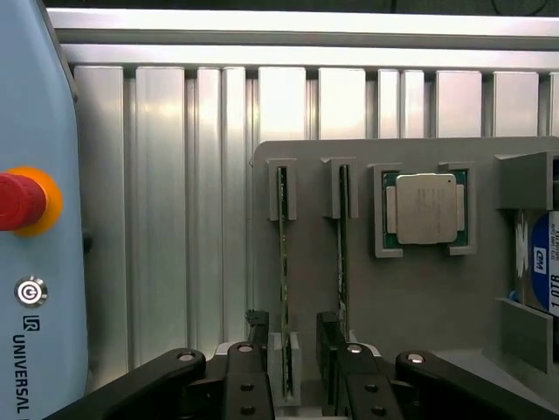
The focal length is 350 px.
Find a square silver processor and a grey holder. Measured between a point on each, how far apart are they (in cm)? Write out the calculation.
Square silver processor: pixel (424, 206), depth ≈ 21.0 cm
Grey holder: pixel (410, 297), depth ≈ 22.5 cm
Difference across the image ≈ 5.9 cm
Depth difference = 22.5 − 21.0 = 1.5 cm
Distance = √(difference across the image² + depth difference²) = √(5.9² + 1.5²) = 6.1 cm
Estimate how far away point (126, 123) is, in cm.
22.5
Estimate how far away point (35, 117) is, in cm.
18.2
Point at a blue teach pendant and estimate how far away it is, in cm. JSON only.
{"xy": [34, 263], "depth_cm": 18.7}
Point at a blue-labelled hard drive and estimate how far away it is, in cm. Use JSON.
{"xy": [537, 270], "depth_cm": 20.4}
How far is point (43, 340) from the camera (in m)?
0.190
